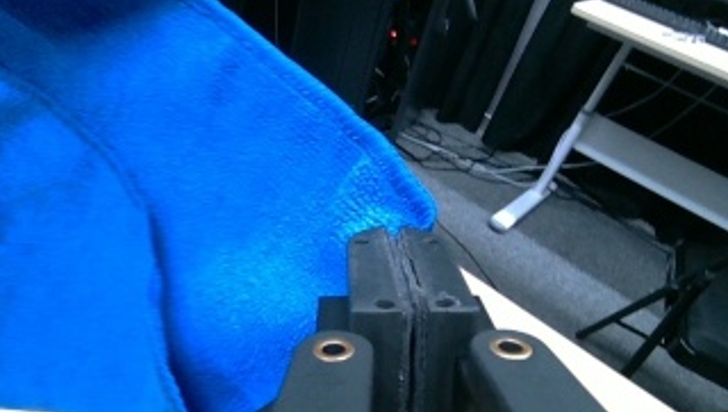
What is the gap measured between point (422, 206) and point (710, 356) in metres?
1.035

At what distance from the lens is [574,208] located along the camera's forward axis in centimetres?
205.4

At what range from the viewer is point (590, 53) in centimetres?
192.6

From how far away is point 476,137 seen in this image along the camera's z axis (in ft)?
7.559

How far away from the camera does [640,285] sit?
1748 mm

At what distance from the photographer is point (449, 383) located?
0.078 meters

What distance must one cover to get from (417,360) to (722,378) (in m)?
1.101

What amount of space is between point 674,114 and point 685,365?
3.980 ft

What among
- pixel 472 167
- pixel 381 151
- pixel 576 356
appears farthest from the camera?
pixel 472 167

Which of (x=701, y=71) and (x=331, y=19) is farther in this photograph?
(x=331, y=19)

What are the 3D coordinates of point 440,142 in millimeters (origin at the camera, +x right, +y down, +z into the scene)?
(330, -275, 2180)

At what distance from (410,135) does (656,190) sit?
0.954 m

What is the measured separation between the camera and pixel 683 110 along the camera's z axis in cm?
180.2

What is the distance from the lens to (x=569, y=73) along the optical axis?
1991 millimetres

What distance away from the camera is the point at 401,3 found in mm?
1838

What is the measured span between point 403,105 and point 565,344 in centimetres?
139.8

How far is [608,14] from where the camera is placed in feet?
4.580

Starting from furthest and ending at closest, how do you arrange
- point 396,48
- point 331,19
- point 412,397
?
point 396,48, point 331,19, point 412,397

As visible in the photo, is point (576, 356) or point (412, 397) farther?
point (576, 356)

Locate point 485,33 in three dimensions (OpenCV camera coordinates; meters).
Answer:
(0.499, -0.709, 2.082)

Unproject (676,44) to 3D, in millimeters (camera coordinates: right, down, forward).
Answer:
(814, -419, 1322)

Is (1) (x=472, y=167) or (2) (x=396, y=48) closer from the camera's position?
(2) (x=396, y=48)

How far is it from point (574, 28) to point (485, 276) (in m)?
1.032
